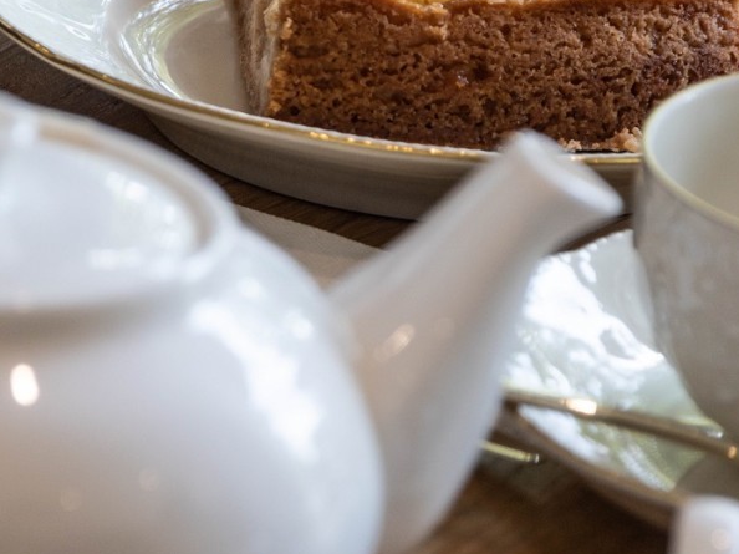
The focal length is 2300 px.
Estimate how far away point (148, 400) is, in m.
0.304
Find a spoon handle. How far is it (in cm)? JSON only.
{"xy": [692, 441], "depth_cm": 37.2}
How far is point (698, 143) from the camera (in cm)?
40.3
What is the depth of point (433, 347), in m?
0.328
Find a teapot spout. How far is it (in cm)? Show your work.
Position in the image: (459, 320)
Endpoints: (382, 553), (535, 137)
Apparent span = sqrt((535 - 382)^2 + (553 - 137)^2) = 443 px
True span ≈ 6.4 cm
Distance = focal length * true span / apparent span = 2300 * 6.4 / 443 = 33.2 cm
